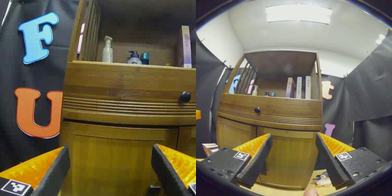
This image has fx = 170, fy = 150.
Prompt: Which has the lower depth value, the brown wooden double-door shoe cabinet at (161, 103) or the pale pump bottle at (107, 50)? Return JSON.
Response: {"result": "brown wooden double-door shoe cabinet"}

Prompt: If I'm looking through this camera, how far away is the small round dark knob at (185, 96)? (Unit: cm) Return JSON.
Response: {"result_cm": 32.5}

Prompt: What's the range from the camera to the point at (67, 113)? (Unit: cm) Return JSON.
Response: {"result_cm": 35.3}

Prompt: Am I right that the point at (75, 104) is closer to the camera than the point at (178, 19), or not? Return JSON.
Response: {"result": true}

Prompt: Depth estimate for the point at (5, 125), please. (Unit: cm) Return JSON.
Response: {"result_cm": 78.4}

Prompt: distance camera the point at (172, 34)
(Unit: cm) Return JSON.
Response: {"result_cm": 70.5}

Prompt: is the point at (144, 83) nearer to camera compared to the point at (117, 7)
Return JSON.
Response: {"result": true}

